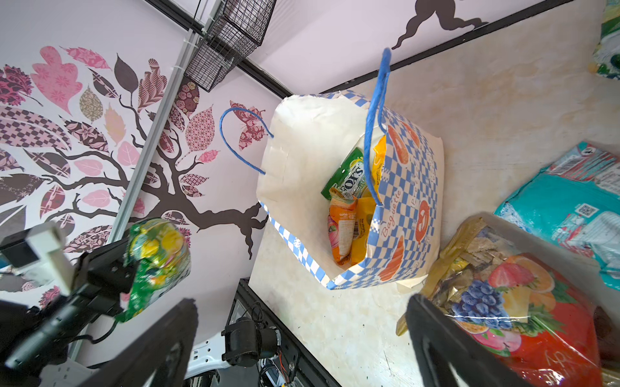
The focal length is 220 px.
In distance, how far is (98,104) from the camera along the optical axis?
57.6 centimetres

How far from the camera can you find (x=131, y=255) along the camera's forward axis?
1.001ft

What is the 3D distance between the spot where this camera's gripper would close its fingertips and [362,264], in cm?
14.2

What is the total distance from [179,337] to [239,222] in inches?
30.95

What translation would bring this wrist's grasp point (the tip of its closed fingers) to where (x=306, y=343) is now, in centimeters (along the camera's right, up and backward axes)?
(0.9, -31.0, -43.5)

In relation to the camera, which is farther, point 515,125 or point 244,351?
point 244,351

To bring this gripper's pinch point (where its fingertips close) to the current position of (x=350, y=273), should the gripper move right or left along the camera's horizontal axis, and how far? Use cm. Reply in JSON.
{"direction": "right", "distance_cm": 5.0}

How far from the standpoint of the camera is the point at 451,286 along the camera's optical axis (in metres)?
0.29

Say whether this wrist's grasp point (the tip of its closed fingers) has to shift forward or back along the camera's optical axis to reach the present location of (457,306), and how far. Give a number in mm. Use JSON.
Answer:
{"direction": "forward", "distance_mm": 175}

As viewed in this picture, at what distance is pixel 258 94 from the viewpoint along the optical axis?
2.804 feet

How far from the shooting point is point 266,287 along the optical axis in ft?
2.36

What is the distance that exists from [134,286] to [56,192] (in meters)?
0.47

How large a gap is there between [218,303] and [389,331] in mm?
651

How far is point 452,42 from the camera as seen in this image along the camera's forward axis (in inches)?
19.51

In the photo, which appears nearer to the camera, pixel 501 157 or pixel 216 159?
pixel 501 157

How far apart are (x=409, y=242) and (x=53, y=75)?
2.753ft

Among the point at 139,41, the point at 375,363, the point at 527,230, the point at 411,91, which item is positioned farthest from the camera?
the point at 139,41

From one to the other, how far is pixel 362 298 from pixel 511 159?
350 millimetres

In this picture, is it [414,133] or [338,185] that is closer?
[414,133]

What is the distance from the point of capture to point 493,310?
0.802 ft

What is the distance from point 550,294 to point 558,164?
171mm

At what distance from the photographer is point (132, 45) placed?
603 mm

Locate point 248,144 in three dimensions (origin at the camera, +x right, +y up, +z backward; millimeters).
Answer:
(-209, 148, -842)

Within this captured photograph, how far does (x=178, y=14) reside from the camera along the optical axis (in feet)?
2.09

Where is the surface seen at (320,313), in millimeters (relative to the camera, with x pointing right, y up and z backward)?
(44, -289, -527)

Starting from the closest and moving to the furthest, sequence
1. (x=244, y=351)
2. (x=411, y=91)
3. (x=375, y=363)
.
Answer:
(x=375, y=363)
(x=244, y=351)
(x=411, y=91)

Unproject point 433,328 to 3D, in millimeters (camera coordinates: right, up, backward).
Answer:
(47, -47, -77)
